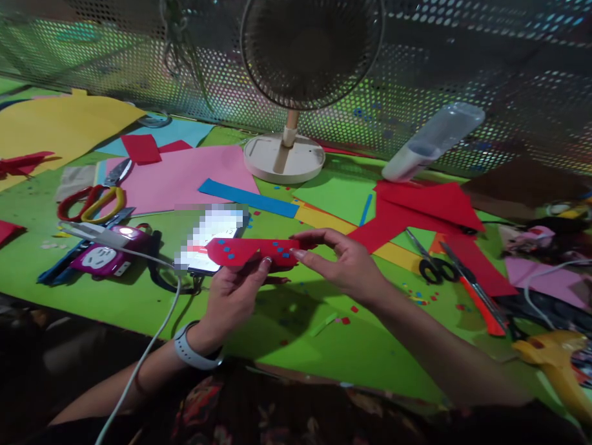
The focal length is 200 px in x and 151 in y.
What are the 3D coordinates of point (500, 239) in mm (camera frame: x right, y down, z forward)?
(424, 47, 469)

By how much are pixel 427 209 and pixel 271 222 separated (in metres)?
0.332

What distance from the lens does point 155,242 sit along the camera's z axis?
12.95 inches

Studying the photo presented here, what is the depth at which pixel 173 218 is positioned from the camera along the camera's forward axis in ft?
1.176

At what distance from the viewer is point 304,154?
1.521 feet

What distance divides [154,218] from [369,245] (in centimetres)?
40.3

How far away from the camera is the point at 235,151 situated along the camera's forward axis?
0.483 metres

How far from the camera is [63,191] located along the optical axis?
0.357 metres

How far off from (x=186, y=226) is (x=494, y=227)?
2.126 ft

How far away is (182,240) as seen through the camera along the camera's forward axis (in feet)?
1.131

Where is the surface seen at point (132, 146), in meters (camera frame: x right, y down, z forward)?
(-0.383, -0.235, 0.441)

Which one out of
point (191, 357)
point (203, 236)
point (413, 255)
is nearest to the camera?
point (191, 357)

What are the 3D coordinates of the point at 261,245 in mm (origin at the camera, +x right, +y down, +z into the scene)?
(-42, 36, 241)

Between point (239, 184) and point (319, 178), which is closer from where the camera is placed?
point (239, 184)

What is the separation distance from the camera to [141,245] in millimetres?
314

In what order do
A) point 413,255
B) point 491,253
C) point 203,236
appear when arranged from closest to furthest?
point 203,236, point 413,255, point 491,253

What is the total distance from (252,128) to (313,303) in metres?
0.560

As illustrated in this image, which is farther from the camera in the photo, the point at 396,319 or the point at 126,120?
the point at 126,120

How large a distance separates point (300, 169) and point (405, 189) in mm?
248

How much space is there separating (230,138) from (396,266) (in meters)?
0.540

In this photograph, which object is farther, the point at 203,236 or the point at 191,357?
the point at 203,236

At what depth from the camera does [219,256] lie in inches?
8.62

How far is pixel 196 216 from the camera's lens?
37.2cm
